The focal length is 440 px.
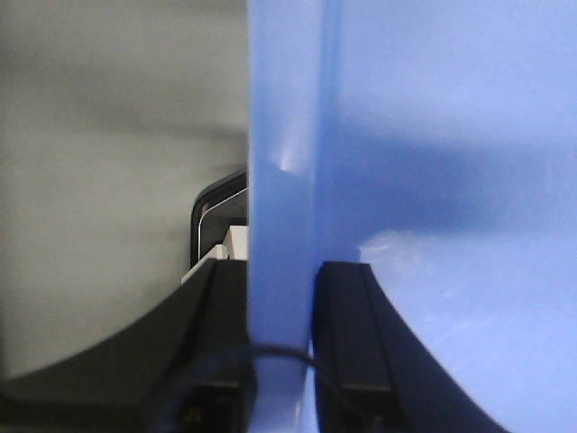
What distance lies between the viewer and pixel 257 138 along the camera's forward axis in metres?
0.091

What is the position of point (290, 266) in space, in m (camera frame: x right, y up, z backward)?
(0.003, -0.015, -0.098)

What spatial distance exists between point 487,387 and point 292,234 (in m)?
0.106

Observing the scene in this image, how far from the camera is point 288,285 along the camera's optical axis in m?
0.098

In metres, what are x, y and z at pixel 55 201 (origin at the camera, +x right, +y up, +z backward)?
(-0.463, -0.011, -0.942)

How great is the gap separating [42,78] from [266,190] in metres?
0.968

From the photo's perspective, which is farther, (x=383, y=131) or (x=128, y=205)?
(x=128, y=205)

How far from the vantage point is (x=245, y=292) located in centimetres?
9.7

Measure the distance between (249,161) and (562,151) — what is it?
0.102 m

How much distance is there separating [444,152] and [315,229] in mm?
52

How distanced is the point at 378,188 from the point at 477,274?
0.043 meters

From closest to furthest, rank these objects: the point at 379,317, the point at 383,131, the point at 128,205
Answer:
1. the point at 379,317
2. the point at 383,131
3. the point at 128,205

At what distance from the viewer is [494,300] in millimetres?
145

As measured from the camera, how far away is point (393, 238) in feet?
0.452

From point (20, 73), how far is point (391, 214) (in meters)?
1.001

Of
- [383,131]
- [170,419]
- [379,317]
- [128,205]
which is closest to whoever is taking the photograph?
[170,419]

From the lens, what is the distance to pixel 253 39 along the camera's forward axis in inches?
3.41

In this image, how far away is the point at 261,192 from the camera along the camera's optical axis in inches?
3.70

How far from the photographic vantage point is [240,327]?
8.9cm

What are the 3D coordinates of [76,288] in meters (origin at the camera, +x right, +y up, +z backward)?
(-0.466, -0.212, -1.045)

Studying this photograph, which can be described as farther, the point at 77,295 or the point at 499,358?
the point at 77,295

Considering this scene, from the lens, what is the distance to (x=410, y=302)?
0.477ft

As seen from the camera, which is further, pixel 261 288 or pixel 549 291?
pixel 549 291
